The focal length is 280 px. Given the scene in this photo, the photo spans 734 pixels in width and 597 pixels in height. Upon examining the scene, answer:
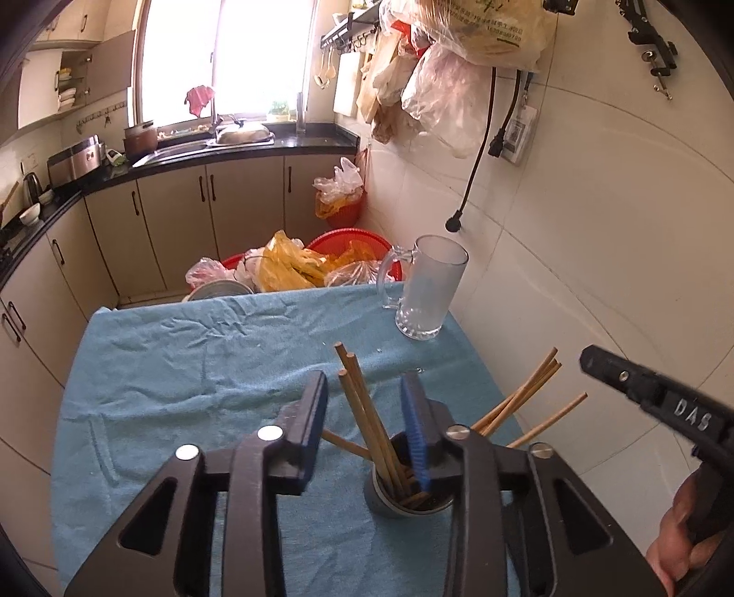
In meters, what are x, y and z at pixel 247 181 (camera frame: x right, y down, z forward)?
(-0.540, -0.571, 1.128)

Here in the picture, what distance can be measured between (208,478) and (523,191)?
1.801 ft

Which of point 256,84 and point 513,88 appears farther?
point 256,84

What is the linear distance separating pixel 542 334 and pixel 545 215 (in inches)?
8.08

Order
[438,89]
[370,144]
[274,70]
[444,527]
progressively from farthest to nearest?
[274,70], [370,144], [438,89], [444,527]

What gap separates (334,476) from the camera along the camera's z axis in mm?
277

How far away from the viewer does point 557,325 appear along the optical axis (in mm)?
392

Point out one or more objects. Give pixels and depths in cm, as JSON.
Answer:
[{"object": "round dark metal holder", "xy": [380, 503], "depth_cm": 21.2}, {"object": "wrinkled blue towel", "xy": [192, 367], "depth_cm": 34.5}, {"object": "wooden chopsticks", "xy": [362, 413], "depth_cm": 16.4}]

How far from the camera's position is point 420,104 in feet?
1.478

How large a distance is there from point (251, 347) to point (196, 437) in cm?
15.8

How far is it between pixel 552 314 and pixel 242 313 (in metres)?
0.520

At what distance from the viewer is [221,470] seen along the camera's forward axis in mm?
63

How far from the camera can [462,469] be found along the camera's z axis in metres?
0.065

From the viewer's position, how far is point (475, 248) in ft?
1.894

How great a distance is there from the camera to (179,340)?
1.221ft

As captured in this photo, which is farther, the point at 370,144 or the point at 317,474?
the point at 370,144

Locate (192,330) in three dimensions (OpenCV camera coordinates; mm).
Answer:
(-275, 40, 390)

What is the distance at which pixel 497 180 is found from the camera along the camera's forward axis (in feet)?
1.552
